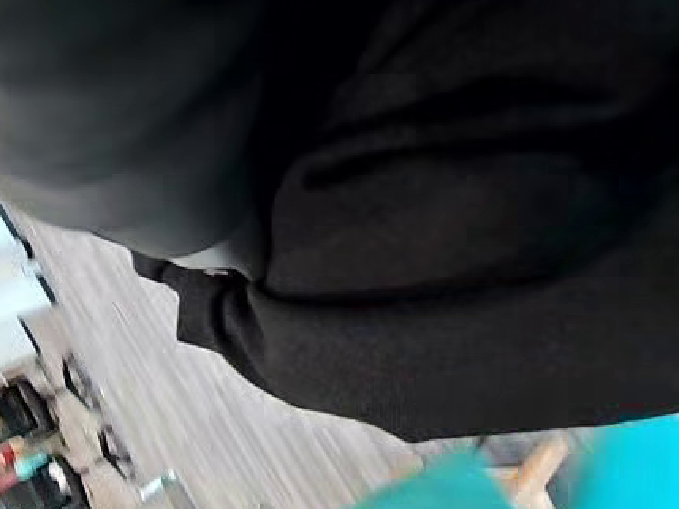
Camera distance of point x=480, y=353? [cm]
8.9
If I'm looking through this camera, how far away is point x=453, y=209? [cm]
9.5
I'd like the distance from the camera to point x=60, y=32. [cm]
5.0
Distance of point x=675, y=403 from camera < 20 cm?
Yes.
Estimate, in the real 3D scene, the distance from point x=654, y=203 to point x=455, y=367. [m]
0.049
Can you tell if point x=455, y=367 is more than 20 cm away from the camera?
No.
